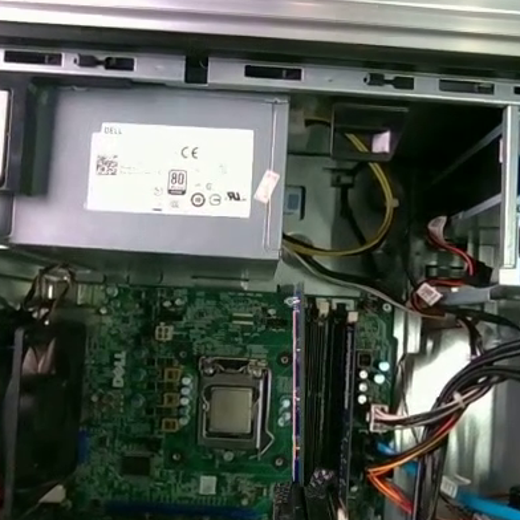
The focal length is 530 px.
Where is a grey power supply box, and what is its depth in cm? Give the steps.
Location: (163, 174)
Edge pixels: (42, 171), (283, 188)
Span in the image = √((283 − 42)² + (188 − 171)²) = 242 px
Physical span ≈ 11.5 cm
Depth = focal length × physical span / span in the image = 530 × 11.5 / 242 = 25.2 cm
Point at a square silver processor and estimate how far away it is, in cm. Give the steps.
Location: (228, 417)
Edge pixels: (229, 434), (232, 387)
Span in the image = √((232 − 229)² + (434 − 387)²) = 47 px
Physical span ≈ 3.3 cm
Depth = focal length × physical span / span in the image = 530 × 3.3 / 47 = 37.2 cm
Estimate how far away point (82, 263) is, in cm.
32.5
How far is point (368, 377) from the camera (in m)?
0.387
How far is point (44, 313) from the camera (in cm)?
31.7
